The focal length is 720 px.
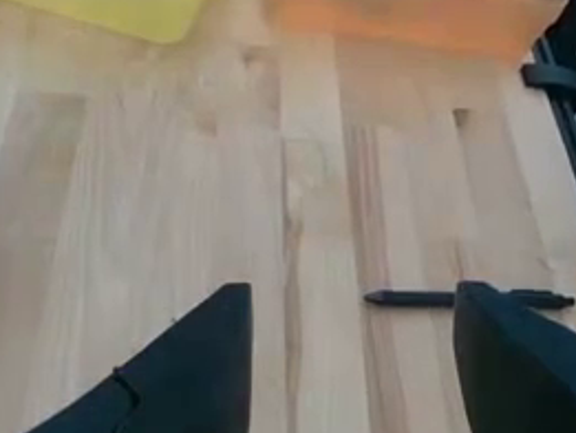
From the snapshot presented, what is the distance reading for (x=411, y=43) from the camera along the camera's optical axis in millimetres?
614

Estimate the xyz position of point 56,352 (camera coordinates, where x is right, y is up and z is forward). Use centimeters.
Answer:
(-12.7, -7.4, 39.6)

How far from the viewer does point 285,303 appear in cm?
44.1

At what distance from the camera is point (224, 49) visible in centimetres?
56.6

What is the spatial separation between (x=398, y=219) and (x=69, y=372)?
0.777 ft

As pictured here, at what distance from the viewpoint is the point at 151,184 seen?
0.475 metres

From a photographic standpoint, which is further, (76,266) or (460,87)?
(460,87)

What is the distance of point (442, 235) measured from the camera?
49.6 centimetres

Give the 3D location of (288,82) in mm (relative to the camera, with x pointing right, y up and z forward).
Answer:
(0, 105, 557)

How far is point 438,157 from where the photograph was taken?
0.539 metres

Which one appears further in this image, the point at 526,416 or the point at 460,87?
the point at 460,87

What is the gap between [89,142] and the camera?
48.6 cm

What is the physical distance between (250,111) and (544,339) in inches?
18.11

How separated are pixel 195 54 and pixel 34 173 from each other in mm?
164

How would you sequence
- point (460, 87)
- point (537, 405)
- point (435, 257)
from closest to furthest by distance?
point (537, 405) → point (435, 257) → point (460, 87)

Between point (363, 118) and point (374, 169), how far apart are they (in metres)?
0.051

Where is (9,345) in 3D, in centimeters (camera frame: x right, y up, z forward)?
(-15.2, -7.0, 39.3)

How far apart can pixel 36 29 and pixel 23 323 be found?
0.815 ft

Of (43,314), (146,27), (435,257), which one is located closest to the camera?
(43,314)

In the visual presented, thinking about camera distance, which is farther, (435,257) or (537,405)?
(435,257)

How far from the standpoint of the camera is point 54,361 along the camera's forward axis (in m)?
0.392

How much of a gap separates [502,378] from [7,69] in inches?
19.53

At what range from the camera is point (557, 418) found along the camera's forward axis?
2.94 inches
